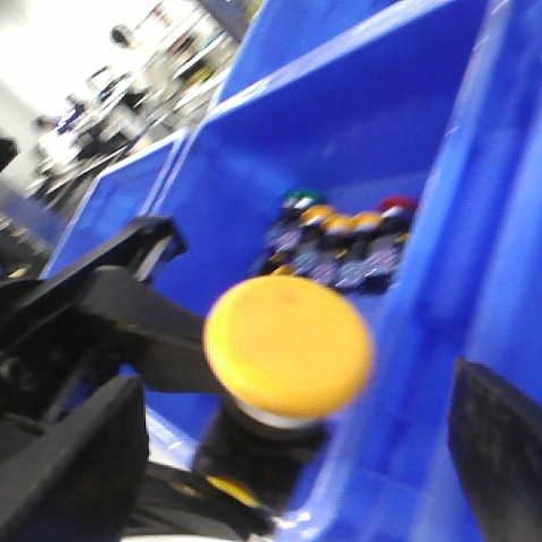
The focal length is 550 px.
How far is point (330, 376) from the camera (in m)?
0.118
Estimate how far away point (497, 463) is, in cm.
9.4
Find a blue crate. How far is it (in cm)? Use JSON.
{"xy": [125, 189], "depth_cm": 98.8}
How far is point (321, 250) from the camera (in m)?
0.572
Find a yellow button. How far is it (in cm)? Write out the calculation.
Pixel: (288, 347)
Opposite edges: (210, 312), (366, 380)
Span in the image = √((366 - 210)² + (380 - 312)²) = 170 px
Actual span ≈ 3.9 cm
Distance = focal length × actual span / span in the image = 550 × 3.9 / 170 = 12.6 cm
